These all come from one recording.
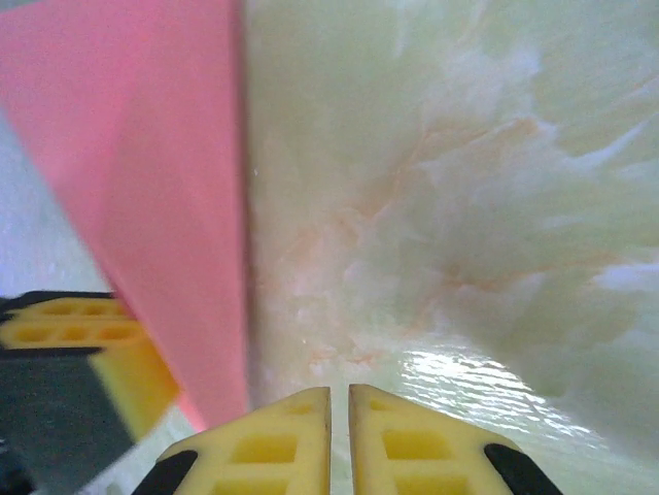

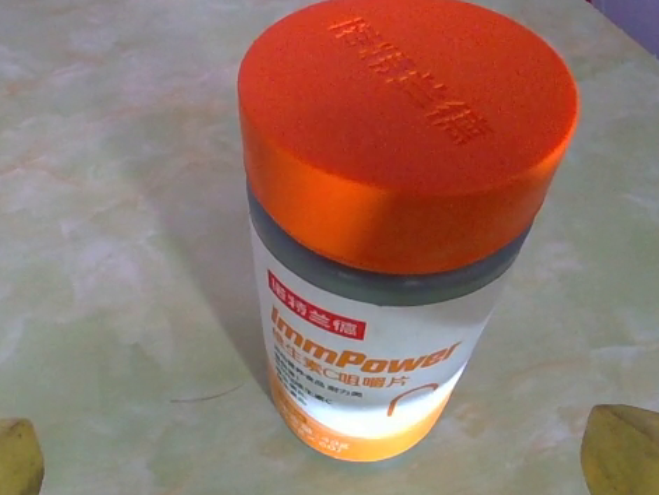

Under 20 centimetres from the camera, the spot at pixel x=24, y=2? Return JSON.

{"result": false}

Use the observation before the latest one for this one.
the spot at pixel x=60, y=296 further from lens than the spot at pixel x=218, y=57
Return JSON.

{"result": true}

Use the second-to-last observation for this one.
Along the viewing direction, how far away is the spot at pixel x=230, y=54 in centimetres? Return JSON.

{"result_cm": 13.4}

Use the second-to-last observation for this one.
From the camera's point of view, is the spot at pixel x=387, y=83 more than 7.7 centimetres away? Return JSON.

{"result": true}

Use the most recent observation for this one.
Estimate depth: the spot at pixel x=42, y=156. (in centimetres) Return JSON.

{"result_cm": 22.5}

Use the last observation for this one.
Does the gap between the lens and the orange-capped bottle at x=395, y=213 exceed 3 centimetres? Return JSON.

{"result": true}

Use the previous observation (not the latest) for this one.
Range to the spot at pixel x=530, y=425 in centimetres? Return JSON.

{"result_cm": 9.6}

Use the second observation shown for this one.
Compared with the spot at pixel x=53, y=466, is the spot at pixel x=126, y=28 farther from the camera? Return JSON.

{"result": true}

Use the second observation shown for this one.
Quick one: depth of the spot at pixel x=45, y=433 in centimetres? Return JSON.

{"result_cm": 15.4}

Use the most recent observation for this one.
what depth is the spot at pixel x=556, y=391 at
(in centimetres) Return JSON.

{"result_cm": 16.9}

